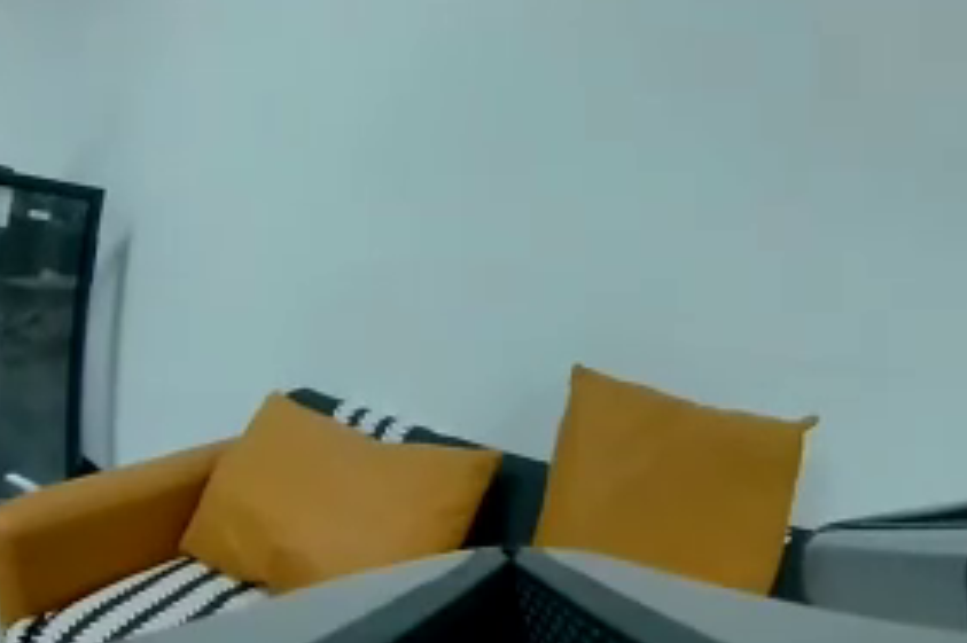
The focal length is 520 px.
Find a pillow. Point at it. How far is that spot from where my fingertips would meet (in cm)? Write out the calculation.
Where the fingertips would meet: pixel (561, 547), depth ≈ 11.0 cm
Pillow: pixel (679, 486), depth ≈ 74.5 cm
Forward = object depth − fingertip depth = 74.5 − 11.0 = 63.5 cm
Right of the fingertips ≈ 22.4 cm
Down from the fingertips ≈ 21.6 cm
Distance = √(forward² + right² + down²) = √(63.5² + 22.4² + 21.6²) = 70.7 cm
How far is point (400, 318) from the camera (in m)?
1.104
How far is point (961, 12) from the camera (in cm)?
75.4
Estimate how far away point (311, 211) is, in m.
1.185
